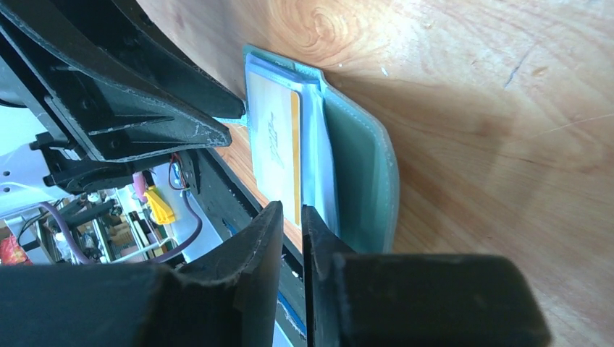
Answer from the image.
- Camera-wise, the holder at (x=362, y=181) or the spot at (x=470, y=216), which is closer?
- The spot at (x=470, y=216).
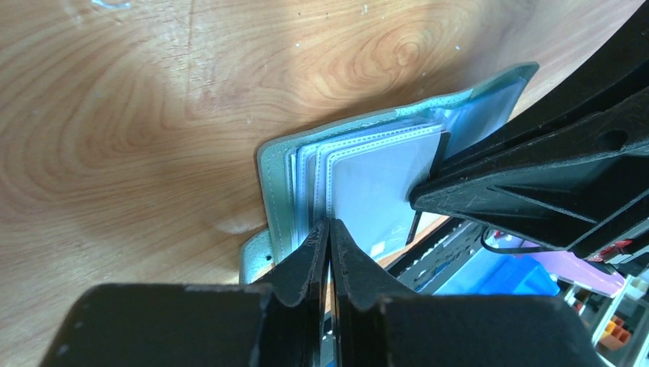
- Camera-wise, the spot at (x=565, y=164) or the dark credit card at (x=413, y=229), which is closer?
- The spot at (x=565, y=164).
